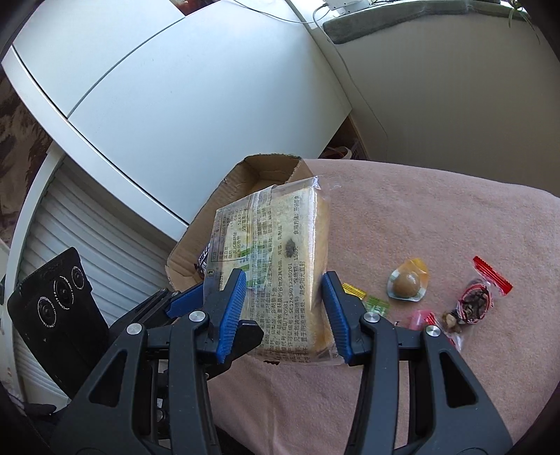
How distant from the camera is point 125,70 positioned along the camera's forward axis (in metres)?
0.23

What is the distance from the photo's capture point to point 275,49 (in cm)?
41.3

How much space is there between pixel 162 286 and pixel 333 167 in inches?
20.88

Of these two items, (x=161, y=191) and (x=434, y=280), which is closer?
(x=434, y=280)

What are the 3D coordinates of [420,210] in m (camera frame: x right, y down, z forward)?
(0.156, -0.012, 0.207)

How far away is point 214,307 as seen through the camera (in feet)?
0.28

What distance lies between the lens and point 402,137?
0.57 metres

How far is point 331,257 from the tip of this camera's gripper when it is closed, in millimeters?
129

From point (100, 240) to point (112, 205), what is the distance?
0.10 metres

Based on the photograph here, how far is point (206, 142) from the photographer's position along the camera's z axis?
0.39 metres

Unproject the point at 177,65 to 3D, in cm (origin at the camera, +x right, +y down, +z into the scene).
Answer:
(-19.8, -29.7, 29.5)

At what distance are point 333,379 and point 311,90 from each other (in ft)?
2.06

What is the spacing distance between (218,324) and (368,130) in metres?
0.76

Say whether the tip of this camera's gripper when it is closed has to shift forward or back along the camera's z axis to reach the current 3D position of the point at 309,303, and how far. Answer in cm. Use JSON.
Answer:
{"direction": "back", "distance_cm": 2.4}

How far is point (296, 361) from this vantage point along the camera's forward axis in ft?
0.34

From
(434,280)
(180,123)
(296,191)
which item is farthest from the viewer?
(180,123)

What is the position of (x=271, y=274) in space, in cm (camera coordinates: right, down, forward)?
(-0.5, 3.0, 11.9)

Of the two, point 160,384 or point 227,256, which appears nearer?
point 160,384

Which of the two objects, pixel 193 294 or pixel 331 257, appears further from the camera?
pixel 331 257

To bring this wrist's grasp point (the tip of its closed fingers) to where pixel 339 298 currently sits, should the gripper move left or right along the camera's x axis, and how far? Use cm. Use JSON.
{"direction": "right", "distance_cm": 2.6}

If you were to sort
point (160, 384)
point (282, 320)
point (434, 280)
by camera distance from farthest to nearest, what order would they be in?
point (434, 280), point (282, 320), point (160, 384)

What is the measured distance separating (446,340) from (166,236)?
424mm

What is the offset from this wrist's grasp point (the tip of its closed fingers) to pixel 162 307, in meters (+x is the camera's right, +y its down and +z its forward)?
(-0.091, 0.028, 0.006)

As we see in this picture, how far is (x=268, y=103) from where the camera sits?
1.477 feet

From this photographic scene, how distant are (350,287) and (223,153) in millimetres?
348

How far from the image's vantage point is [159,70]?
27.8 centimetres

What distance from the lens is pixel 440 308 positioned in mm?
143
